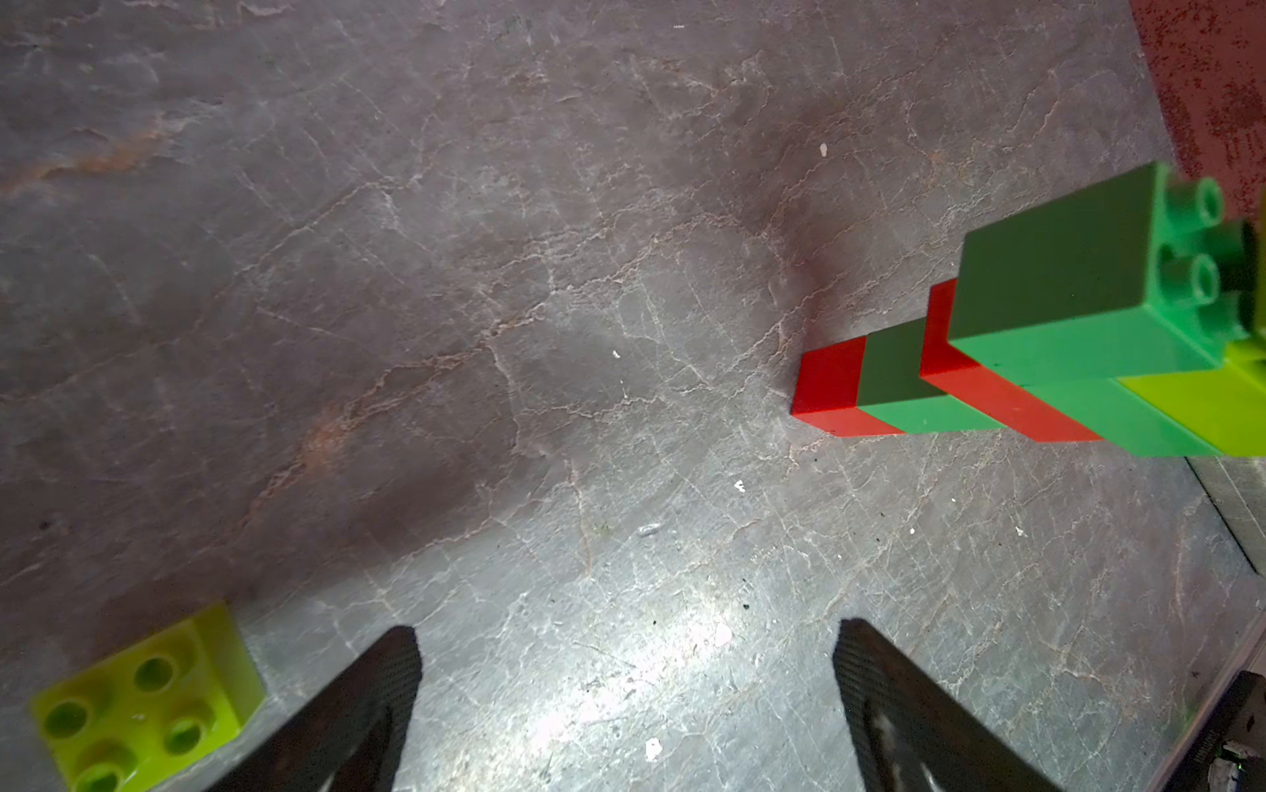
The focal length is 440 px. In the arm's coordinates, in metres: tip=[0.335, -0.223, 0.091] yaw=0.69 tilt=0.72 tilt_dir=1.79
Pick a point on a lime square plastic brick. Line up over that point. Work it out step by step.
Lime square plastic brick: at (148, 699)
Where the gripper would land: (550, 570)
Offset right in the picture ≈ -0.104 m
Offset up in the picture ≈ -0.017 m
Picture right, in the arm's axes = (cos(yaw), sin(yaw)) = (cos(0.69), sin(0.69)) = (0.771, 0.637)
Picture up, in the arm's axes = (-sin(yaw), cos(yaw)) = (-0.637, 0.771)
Move = offset right · picture right + offset up · picture up = -0.104 · (0.771, 0.637) + (-0.017) · (-0.637, 0.771) = (-0.069, -0.079) m
New position = tip + move = (0.335, -0.223) + (-0.069, -0.079) = (0.266, -0.302) m
Distance to move = √((-0.069)² + (-0.079)²) = 0.105 m
Lined up before moving (within 0.02 m)? 0.105 ≥ 0.02, so no
